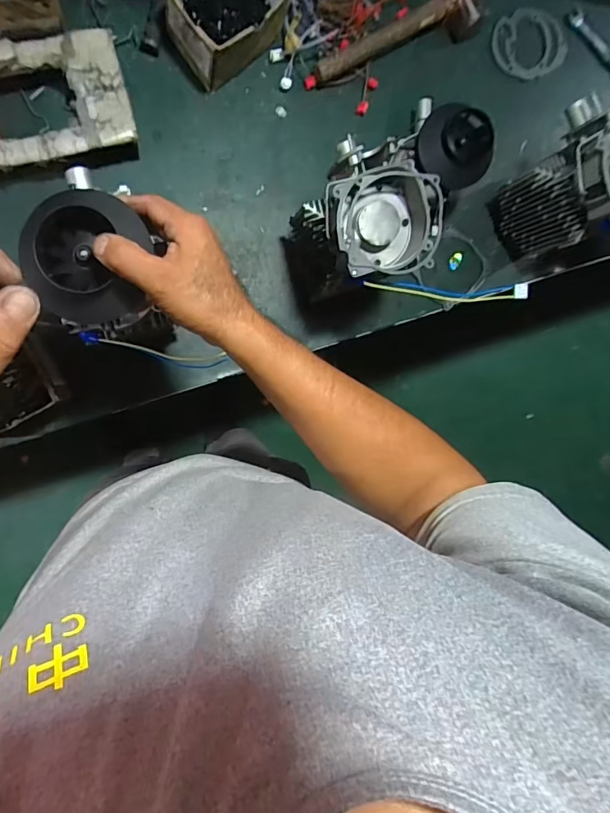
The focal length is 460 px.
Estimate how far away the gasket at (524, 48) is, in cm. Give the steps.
Edge pixels: (490, 44), (567, 44)
Physical span ≈ 12.6 cm
Span in the image = 567 - 490 = 77 px
Depth = focal length · physical span / span in the image = 460 · 12.6 / 77 = 75.3 cm
